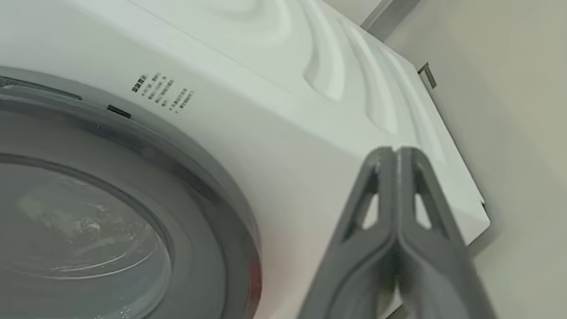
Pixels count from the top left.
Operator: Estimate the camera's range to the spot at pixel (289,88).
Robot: 54.8 centimetres
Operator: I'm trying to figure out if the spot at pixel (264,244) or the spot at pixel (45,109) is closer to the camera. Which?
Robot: the spot at pixel (45,109)
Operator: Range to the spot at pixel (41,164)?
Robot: 49.0 centimetres
